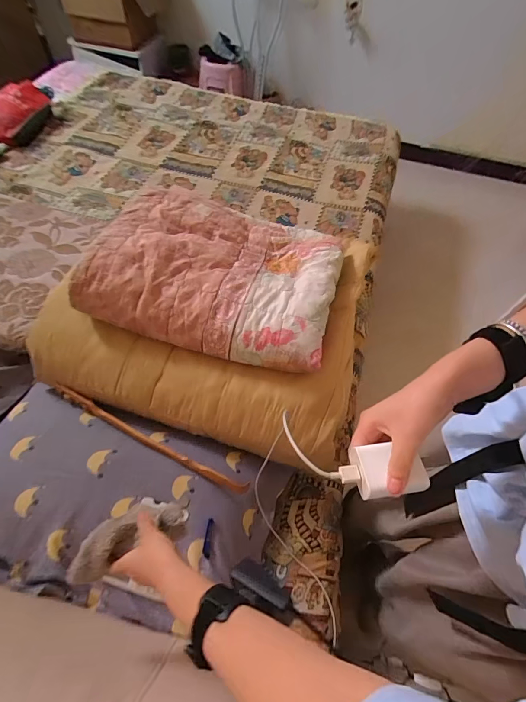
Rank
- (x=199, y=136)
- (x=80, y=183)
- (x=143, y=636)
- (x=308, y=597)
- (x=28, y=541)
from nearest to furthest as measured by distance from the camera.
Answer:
(x=143, y=636)
(x=28, y=541)
(x=308, y=597)
(x=80, y=183)
(x=199, y=136)

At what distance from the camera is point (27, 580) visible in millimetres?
578

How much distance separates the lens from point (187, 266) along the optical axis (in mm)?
697

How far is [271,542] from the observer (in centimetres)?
69.9

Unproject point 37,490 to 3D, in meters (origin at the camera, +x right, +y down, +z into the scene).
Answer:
(-0.409, 0.253, 0.615)

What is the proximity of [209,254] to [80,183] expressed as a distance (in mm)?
972

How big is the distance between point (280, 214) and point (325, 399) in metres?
0.891

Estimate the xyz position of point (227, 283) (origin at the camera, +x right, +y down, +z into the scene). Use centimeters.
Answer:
(-7.2, -13.9, 69.5)

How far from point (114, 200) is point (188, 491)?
3.828ft

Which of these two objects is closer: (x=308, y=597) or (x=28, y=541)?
(x=28, y=541)

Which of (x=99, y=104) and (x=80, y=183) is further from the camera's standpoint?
(x=99, y=104)

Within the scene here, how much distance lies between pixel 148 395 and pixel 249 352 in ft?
0.765

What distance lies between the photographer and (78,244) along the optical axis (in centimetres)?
96.5

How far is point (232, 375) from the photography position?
0.681 meters

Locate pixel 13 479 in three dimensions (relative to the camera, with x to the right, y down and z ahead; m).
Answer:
(-0.464, 0.238, 0.629)

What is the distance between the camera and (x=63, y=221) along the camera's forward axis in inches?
39.67

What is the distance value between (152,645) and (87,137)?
187.2 cm

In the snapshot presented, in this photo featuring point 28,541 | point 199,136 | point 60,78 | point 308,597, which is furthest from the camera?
point 60,78

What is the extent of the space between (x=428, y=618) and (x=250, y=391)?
486 mm

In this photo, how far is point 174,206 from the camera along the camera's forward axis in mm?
799

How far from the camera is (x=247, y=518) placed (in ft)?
2.219

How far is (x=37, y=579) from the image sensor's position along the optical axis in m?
0.577
